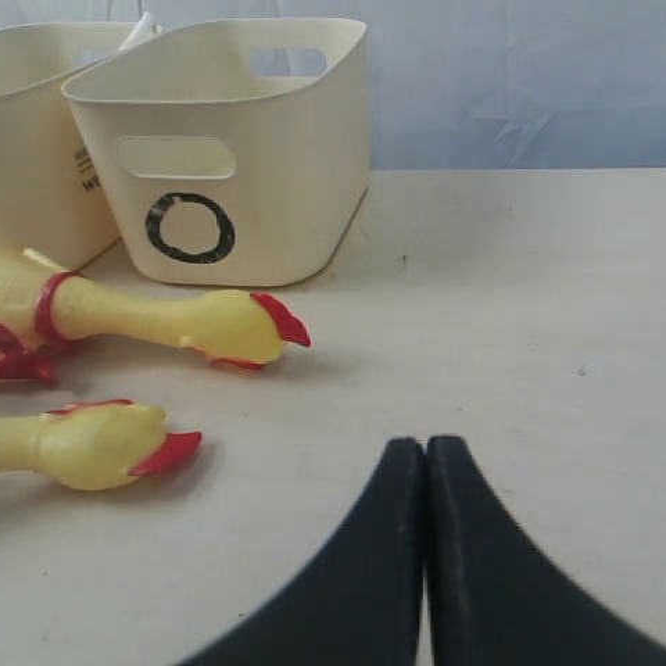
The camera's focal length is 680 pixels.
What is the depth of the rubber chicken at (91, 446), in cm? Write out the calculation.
Actual size ≈ 4.2 cm
Edges: (88, 404), (95, 490)
Size in the image = √((95 − 88)² + (490 − 404)²) = 86 px
Depth = focal length × actual size ÷ size in the image = 680 × 4.2 ÷ 86 = 33.2 cm
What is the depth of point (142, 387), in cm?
42.1
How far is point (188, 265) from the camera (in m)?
0.504
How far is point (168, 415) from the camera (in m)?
0.398
